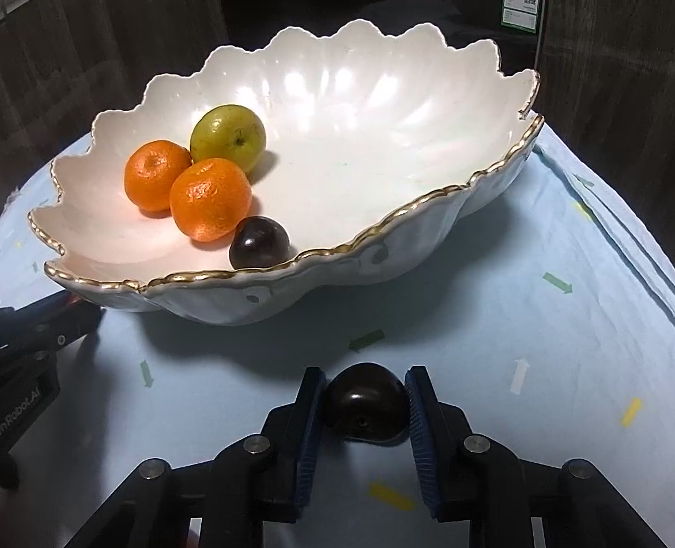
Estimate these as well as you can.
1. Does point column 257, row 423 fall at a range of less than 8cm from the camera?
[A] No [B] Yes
A
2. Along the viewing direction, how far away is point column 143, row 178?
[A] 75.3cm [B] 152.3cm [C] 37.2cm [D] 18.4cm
D
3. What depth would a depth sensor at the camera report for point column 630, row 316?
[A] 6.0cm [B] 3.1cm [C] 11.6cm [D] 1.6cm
C
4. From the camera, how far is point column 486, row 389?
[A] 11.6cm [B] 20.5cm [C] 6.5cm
A
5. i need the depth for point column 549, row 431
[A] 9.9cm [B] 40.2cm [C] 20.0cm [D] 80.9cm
A
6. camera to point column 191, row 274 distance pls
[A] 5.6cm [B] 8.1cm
B
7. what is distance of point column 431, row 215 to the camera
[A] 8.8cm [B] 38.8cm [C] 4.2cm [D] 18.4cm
A
